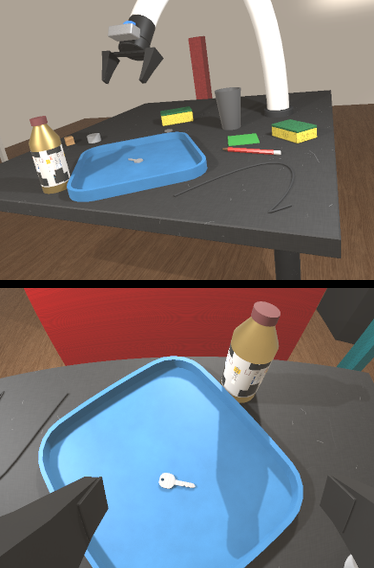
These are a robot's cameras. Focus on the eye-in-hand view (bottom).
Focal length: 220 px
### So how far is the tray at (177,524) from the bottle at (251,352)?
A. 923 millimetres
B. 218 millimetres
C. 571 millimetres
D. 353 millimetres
B. 218 millimetres

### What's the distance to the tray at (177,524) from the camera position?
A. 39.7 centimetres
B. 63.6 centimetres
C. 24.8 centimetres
C. 24.8 centimetres

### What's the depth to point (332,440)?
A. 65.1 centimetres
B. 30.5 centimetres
B. 30.5 centimetres

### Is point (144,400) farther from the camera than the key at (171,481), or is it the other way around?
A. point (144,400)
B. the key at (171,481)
A. point (144,400)

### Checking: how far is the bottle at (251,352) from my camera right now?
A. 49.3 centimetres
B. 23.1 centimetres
B. 23.1 centimetres

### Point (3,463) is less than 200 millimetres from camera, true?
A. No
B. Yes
A. No

